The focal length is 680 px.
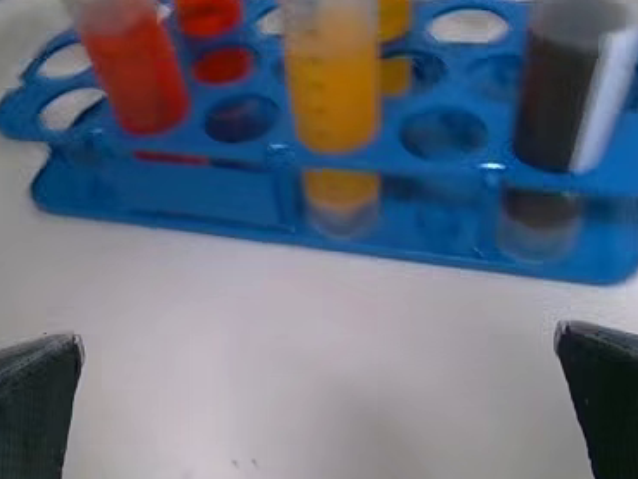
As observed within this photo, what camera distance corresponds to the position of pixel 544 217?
22.0 centimetres

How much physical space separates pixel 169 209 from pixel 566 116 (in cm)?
14.1

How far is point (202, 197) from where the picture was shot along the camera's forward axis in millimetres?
253

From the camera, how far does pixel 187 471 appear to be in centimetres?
20.2

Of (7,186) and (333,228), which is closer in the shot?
(333,228)

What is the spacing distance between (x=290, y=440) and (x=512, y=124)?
11.5 centimetres

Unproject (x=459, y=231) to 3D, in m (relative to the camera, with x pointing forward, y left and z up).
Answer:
(0.246, -0.049, 0.002)

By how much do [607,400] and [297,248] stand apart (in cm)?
17.7

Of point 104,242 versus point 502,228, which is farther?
point 104,242

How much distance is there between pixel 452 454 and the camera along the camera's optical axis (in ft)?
0.643

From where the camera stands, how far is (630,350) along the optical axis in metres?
0.086

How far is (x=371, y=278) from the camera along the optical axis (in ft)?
0.809

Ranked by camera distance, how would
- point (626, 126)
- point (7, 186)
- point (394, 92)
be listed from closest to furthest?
point (626, 126) < point (394, 92) < point (7, 186)

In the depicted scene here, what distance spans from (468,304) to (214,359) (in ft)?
0.288

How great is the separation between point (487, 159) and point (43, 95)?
16.8 cm

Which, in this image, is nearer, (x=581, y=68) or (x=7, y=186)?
(x=581, y=68)

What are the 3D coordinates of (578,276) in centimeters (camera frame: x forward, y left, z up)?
(23.1, -8.5, -1.3)

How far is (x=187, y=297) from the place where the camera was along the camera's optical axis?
249 mm

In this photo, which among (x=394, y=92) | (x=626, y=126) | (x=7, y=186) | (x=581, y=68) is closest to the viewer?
(x=581, y=68)

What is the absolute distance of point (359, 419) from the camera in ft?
0.682

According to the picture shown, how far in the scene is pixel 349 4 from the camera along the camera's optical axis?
188mm

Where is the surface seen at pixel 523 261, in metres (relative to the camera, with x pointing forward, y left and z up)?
(0.235, -0.068, -0.008)

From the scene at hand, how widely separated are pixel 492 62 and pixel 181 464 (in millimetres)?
173
